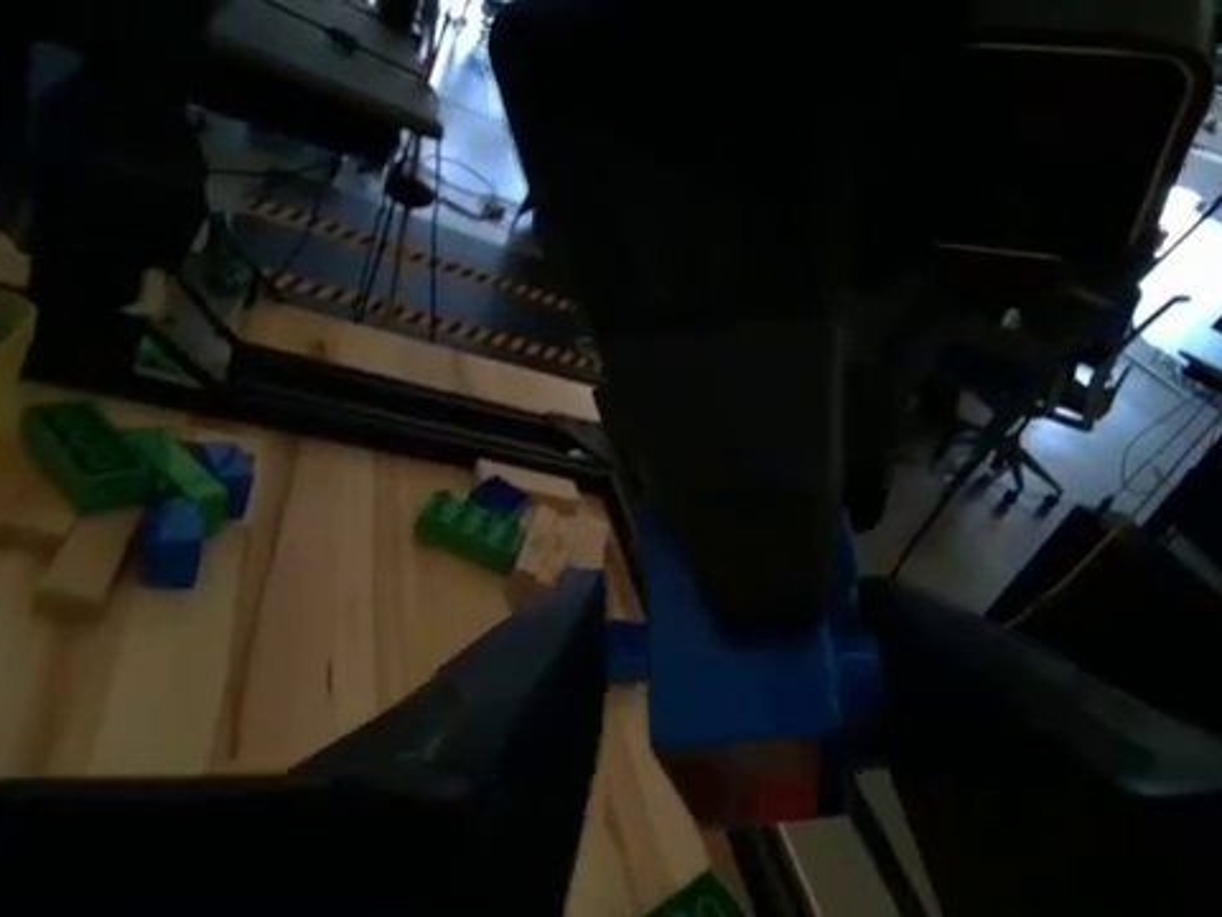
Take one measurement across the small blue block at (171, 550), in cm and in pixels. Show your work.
True size ≈ 4.3 cm
Endpoints: (171, 500), (171, 587)
Apparent size = 587 - 500 = 87 px
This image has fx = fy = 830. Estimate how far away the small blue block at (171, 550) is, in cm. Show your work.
Distance from the camera = focal length * true size / apparent size = 830 * 4.3 / 87 = 41.0 cm
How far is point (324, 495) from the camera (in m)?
0.520
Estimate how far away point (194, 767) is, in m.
0.345
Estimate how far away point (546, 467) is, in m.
0.643
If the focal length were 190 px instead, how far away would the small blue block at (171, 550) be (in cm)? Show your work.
Distance from the camera = focal length * true size / apparent size = 190 * 4.3 / 87 = 9.4 cm
